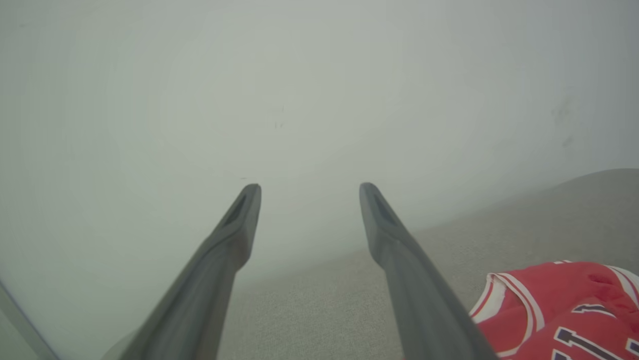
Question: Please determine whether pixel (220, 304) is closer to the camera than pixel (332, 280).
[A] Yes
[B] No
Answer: A

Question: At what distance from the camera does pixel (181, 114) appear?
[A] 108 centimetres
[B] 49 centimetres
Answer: B

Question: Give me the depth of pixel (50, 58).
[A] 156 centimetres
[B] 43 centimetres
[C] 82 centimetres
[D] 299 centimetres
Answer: B

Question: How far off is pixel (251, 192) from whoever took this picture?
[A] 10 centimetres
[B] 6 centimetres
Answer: A

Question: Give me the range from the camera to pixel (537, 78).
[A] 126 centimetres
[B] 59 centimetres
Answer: B

